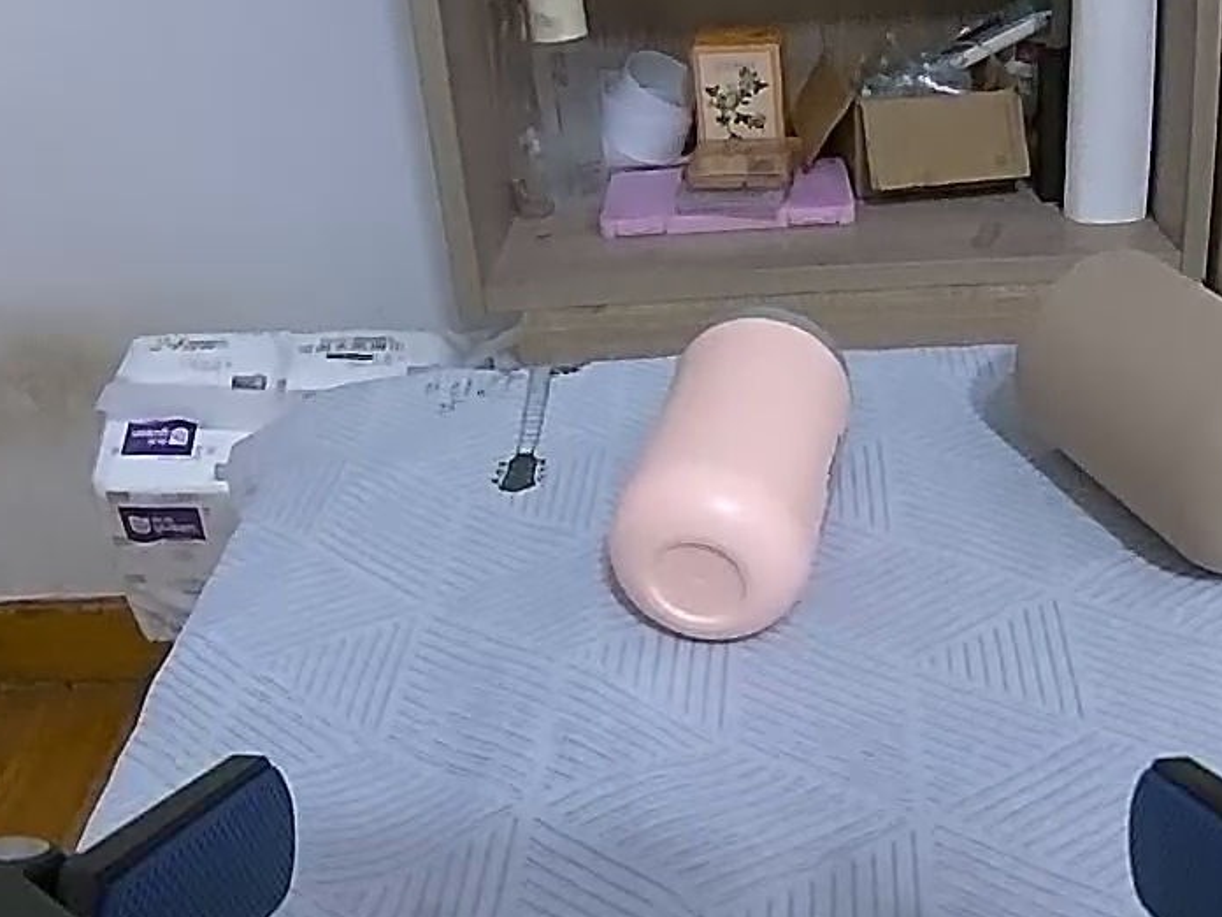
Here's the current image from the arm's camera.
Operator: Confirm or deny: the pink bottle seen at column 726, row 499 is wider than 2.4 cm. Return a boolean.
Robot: True
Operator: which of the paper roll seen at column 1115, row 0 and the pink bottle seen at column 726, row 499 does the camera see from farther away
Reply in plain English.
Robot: Between the paper roll seen at column 1115, row 0 and the pink bottle seen at column 726, row 499, the greater distance from the camera belongs to the paper roll.
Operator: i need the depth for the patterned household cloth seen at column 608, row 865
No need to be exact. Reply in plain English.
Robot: The patterned household cloth seen at column 608, row 865 lies at roughly 31 cm from the camera.
